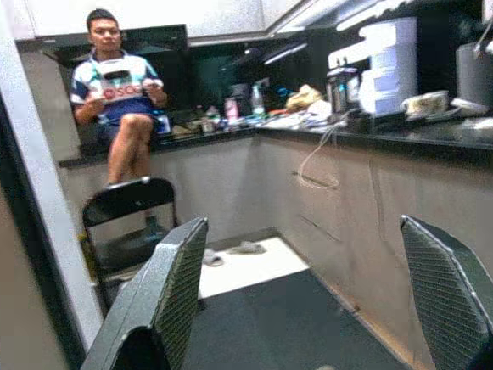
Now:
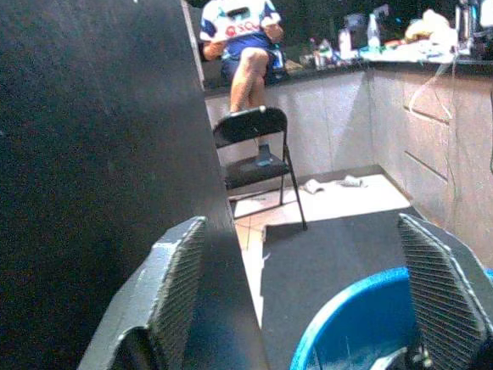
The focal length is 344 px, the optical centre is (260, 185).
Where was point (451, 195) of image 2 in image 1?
[347, 257]
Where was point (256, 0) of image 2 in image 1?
[137, 65]
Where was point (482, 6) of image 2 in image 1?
[348, 85]
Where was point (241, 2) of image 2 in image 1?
[120, 66]
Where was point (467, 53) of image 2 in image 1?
[345, 125]
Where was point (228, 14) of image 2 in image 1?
[105, 77]
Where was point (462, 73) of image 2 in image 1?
[342, 143]
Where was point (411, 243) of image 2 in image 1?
on the gripper
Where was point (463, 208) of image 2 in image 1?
[358, 270]
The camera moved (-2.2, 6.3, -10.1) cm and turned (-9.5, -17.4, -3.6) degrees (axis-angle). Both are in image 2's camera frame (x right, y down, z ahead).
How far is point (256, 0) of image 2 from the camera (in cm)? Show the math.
In image 1: (137, 65)
Lens distortion: small
With the camera's turn undone = (137, 65) rotated by (9.5, 17.4, 3.6) degrees = (251, 1)
Parallax in x = 251 − 256 = -5 px, too small to triangulate
Estimated depth ≈ 171.1 cm
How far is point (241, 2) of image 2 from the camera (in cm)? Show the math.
In image 1: (120, 66)
Lens distortion: small
With the camera's turn undone = (120, 66) rotated by (9.5, 17.4, 3.6) degrees = (235, 3)
Parallax in x = 235 − 241 = -6 px, too small to triangulate
Estimated depth ≈ 168.7 cm
